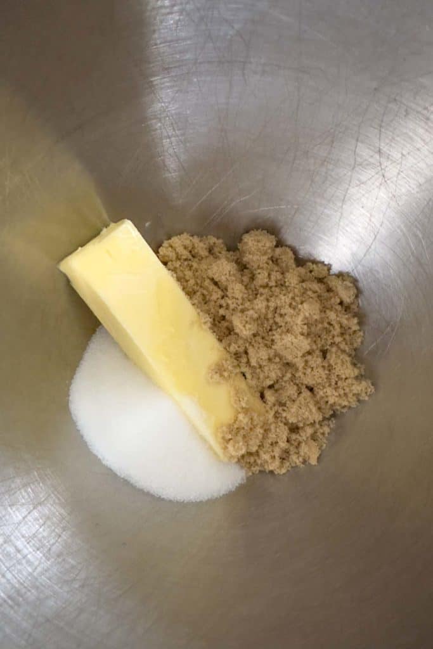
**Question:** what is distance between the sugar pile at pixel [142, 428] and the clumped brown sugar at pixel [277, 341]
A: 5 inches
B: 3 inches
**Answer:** B

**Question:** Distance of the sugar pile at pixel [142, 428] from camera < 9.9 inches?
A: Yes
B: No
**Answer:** B

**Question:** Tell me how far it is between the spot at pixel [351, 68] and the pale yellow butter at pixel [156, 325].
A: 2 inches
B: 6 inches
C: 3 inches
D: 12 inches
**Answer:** B

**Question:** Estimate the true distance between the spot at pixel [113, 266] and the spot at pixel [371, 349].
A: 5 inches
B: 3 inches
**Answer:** A

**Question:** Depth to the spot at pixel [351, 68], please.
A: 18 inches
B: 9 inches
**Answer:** A

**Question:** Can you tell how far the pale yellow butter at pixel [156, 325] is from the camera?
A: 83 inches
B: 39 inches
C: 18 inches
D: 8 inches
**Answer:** C

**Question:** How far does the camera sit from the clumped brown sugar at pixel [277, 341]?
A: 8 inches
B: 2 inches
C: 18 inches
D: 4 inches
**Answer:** C

